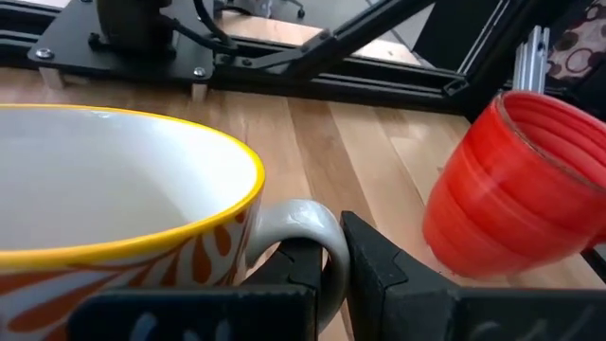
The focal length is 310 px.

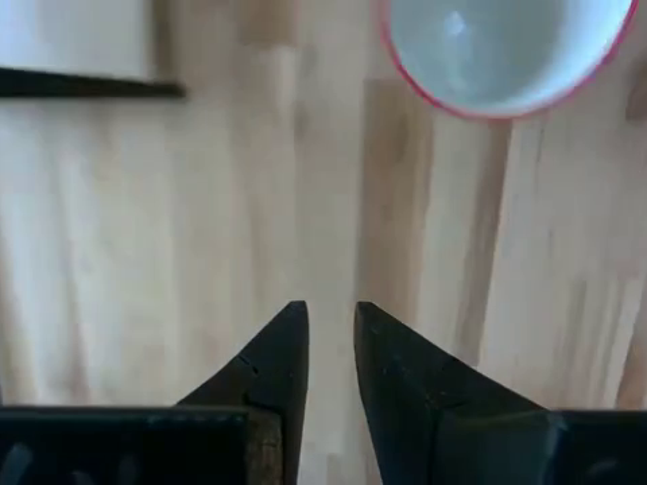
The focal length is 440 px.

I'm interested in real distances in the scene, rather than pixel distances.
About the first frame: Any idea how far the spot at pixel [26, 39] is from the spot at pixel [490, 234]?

0.355 m.

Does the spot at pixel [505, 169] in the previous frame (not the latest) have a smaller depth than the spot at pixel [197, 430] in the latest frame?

No.

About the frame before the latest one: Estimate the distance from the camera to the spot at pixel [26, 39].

0.238 m.

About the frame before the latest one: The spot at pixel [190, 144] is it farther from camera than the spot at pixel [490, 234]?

No.

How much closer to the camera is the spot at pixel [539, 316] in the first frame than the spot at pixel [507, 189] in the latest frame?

0.235 m.

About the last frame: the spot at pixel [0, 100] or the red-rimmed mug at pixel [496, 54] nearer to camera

The red-rimmed mug at pixel [496, 54].

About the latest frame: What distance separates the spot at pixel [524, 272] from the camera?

0.284 m.

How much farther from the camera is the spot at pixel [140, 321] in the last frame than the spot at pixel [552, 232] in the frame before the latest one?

0.188 m.

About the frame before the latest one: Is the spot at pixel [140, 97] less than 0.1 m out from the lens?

No.

